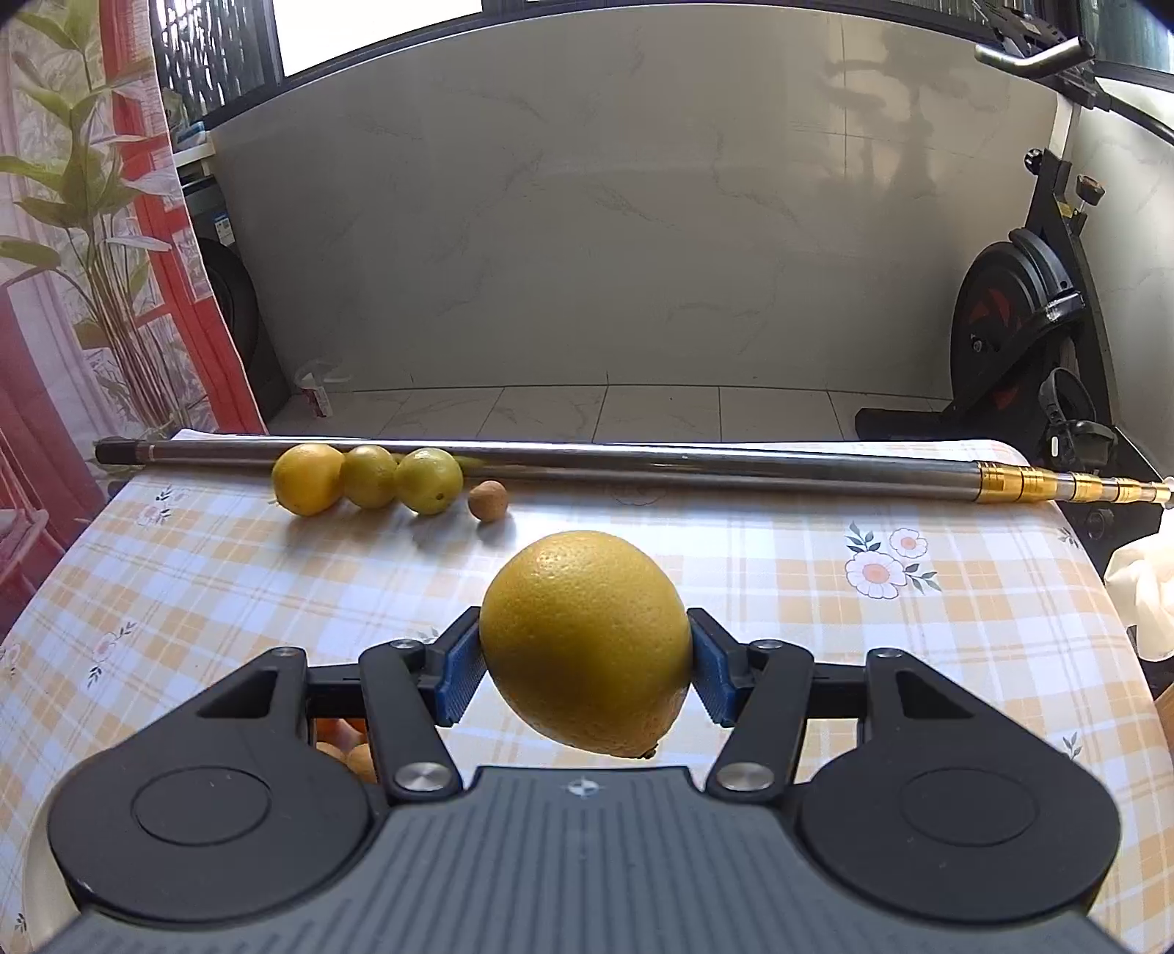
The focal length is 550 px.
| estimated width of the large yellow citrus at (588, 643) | 4.8 cm. |
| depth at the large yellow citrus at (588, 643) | 10.6 cm. |
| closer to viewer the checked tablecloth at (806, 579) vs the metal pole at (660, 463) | The checked tablecloth. |
